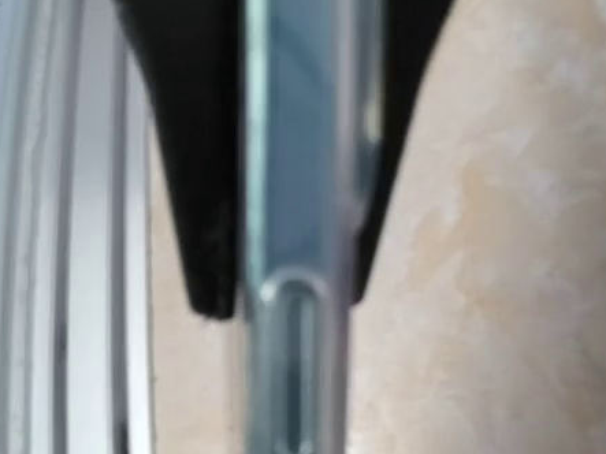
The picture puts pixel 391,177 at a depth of 83mm.
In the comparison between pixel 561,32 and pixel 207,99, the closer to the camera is pixel 207,99.
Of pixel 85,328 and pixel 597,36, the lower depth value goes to pixel 597,36.
